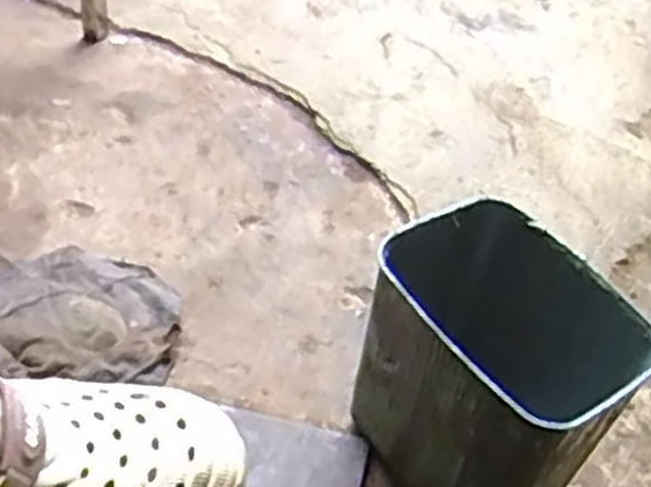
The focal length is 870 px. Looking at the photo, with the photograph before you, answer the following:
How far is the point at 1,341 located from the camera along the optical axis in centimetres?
61.6

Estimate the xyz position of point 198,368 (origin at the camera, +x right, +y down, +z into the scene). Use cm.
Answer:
(-9.3, 9.2, 64.3)

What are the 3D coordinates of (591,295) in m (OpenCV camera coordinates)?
(0.160, 0.031, 0.513)

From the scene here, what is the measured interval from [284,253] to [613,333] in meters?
0.329

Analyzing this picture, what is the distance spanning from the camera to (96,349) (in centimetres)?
62.4

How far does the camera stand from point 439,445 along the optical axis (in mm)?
527

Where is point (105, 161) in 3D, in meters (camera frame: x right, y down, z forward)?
(-0.204, -0.076, 0.835)

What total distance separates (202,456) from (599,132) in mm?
605

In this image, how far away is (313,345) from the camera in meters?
0.673

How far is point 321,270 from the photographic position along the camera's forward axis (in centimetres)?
74.3

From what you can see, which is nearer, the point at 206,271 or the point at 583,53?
the point at 206,271

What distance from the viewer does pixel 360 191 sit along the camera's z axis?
2.722ft

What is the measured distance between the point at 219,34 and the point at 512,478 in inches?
28.36

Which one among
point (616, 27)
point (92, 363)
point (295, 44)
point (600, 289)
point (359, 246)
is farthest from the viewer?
point (616, 27)

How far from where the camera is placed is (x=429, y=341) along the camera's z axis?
47.5 cm

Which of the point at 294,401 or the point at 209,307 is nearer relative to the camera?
the point at 294,401

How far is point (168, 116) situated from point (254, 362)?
0.347 meters

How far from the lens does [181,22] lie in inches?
41.16

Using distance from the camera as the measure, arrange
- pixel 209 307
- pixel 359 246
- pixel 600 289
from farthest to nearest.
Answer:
1. pixel 359 246
2. pixel 209 307
3. pixel 600 289

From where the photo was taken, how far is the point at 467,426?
476 millimetres

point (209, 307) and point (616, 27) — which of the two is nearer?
point (209, 307)

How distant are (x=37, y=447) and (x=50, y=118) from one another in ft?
1.565

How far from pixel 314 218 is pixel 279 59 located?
0.269 metres
